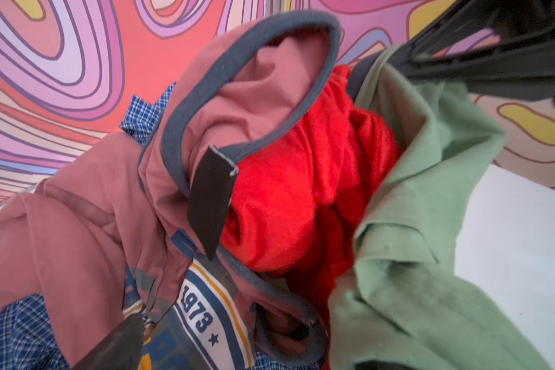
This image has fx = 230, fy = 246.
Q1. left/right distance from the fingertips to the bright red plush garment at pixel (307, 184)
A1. 3.5 cm to the right

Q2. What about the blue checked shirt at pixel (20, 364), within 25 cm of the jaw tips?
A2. yes

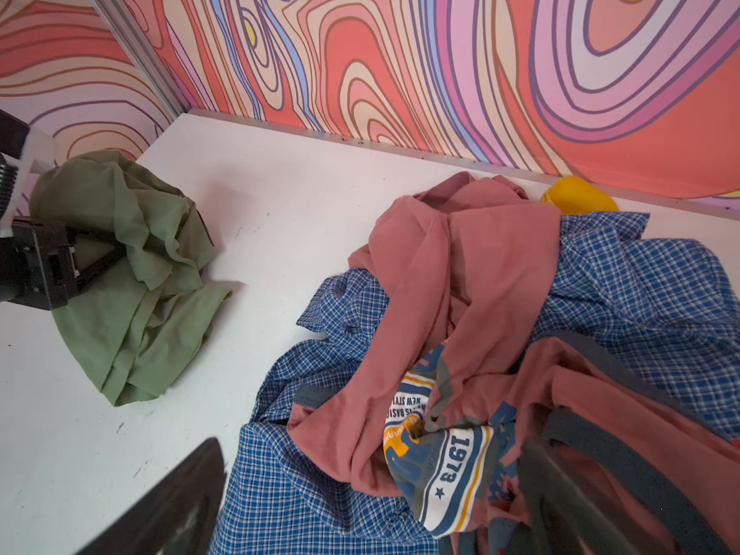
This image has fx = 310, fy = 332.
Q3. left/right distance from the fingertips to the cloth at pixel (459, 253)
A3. 8.0 cm to the right

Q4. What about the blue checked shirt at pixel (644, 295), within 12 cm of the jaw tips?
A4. no

